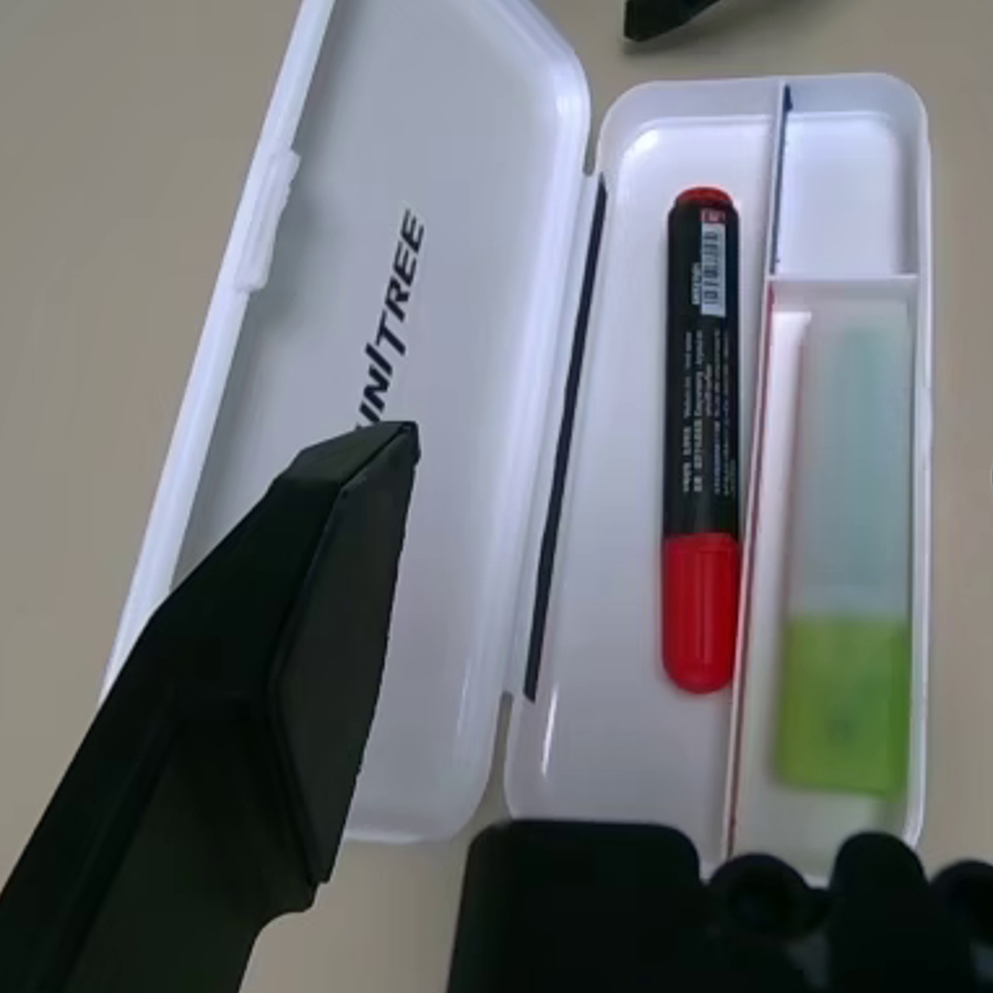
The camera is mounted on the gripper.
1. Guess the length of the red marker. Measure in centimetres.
12.5
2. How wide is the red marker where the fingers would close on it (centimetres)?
1.6
